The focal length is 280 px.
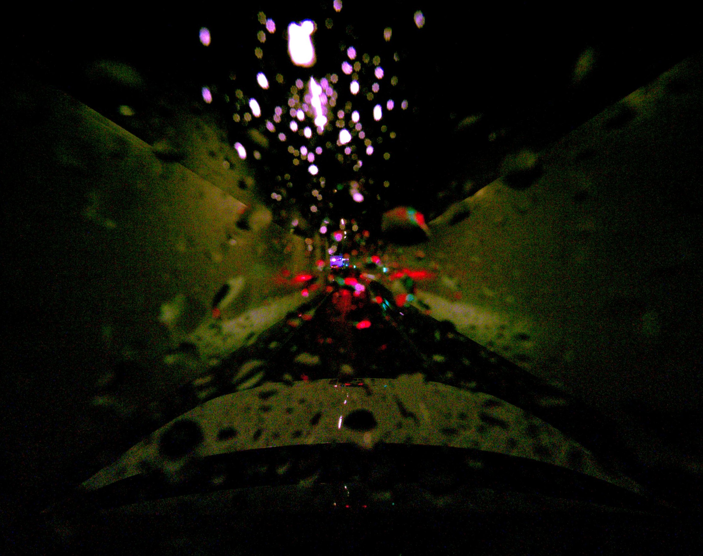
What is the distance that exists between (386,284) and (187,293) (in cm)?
1813

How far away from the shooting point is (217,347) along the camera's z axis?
15.6 ft

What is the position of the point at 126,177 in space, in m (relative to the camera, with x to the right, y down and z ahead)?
(-2.37, -1.04, 2.92)

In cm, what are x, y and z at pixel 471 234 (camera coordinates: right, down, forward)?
(249, -89, 586)

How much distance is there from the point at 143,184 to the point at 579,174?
485cm

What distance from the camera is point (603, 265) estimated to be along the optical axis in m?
2.84

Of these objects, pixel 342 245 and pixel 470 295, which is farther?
pixel 342 245

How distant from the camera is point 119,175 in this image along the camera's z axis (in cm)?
281

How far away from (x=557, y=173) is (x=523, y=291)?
1.66 metres

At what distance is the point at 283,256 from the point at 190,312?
5701 millimetres

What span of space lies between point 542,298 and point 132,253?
196 inches

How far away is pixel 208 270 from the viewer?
178 inches

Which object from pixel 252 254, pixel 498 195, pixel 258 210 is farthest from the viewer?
pixel 258 210

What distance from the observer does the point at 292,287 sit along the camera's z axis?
10.8 metres

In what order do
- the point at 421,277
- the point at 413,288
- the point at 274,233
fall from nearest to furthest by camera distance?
1. the point at 274,233
2. the point at 421,277
3. the point at 413,288

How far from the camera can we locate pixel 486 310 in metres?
5.39

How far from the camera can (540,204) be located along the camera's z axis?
3.71m

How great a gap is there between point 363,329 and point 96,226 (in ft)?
19.4

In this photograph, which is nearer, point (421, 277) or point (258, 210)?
point (258, 210)

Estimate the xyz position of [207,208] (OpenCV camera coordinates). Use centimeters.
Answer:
(-237, -113, 457)

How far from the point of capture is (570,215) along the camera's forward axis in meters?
3.22

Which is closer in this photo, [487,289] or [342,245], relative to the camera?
[487,289]

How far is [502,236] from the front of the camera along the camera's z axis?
15.3 feet
